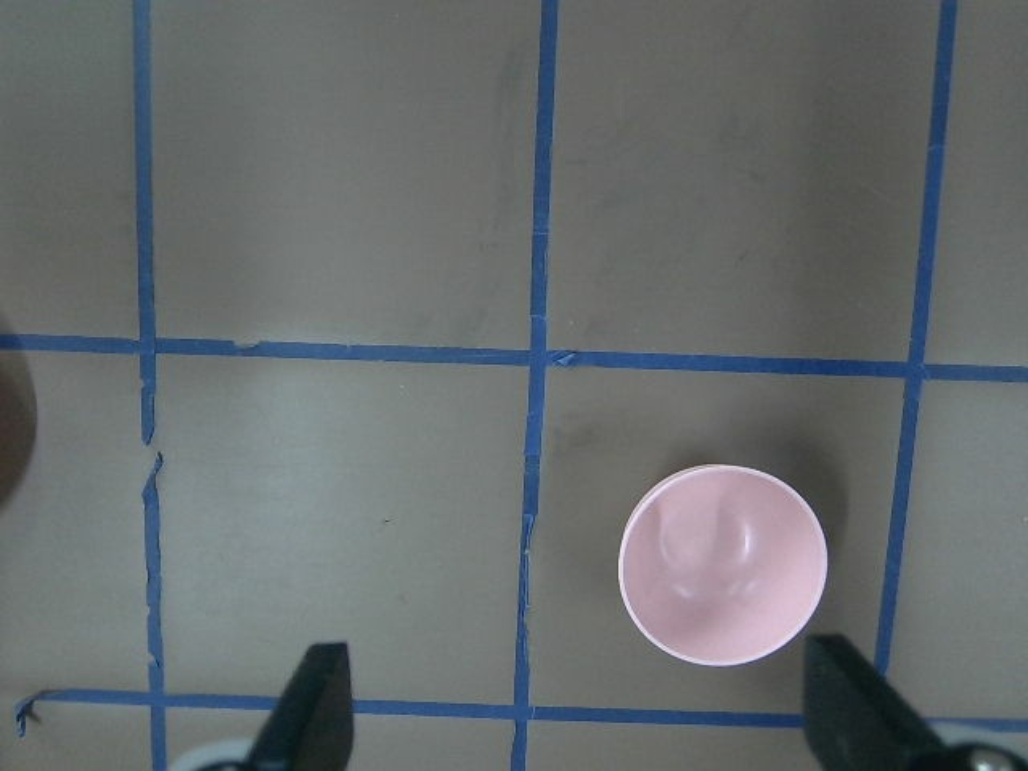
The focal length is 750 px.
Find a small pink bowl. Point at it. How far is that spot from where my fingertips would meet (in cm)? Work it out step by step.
Where the fingertips would meet: pixel (572, 656), depth ~ 16.0 cm
Small pink bowl: pixel (723, 562), depth ~ 47.8 cm
Ahead = object depth - fingertip depth = 47.8 - 16.0 = 31.8 cm
Right of the fingertips ~ 12.1 cm
Down from the fingertips ~ 5.4 cm
Distance = sqrt(ahead**2 + right**2 + down**2) = sqrt(31.8**2 + 12.1**2 + 5.4**2) = 34.5 cm
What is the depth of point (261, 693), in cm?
49.5
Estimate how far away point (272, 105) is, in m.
0.444
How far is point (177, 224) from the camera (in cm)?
45.4
